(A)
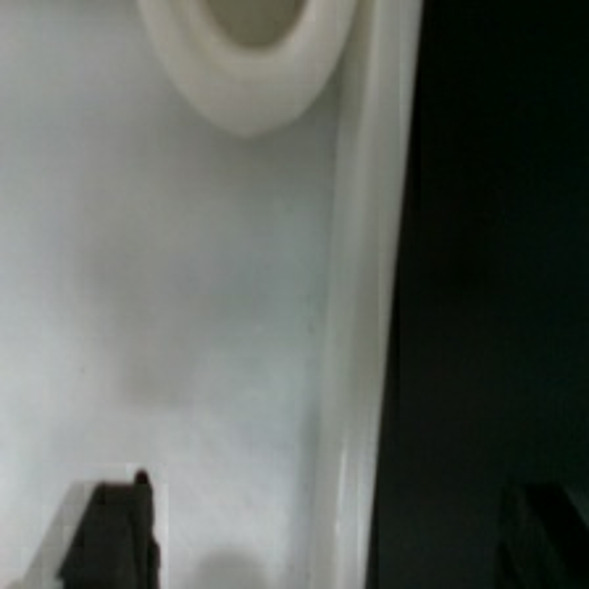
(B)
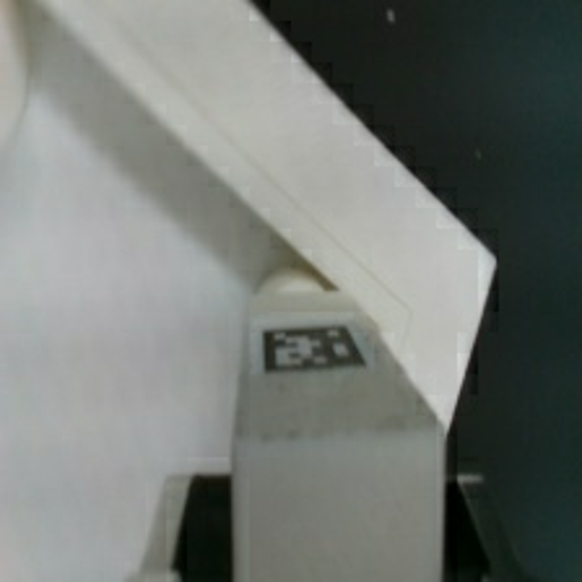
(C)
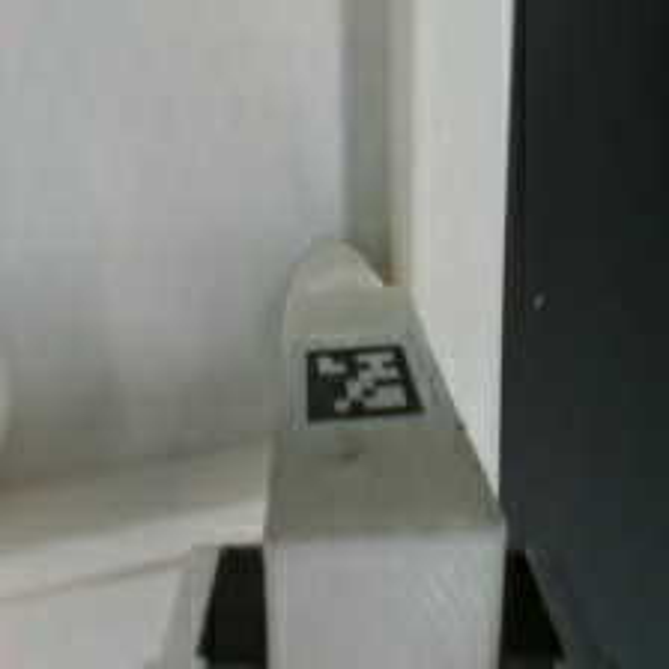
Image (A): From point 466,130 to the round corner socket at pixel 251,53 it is five centimetres.
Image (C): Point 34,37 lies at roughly thirteen centimetres from the camera.
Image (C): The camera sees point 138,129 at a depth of fourteen centimetres.
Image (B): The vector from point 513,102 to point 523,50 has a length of one centimetre.
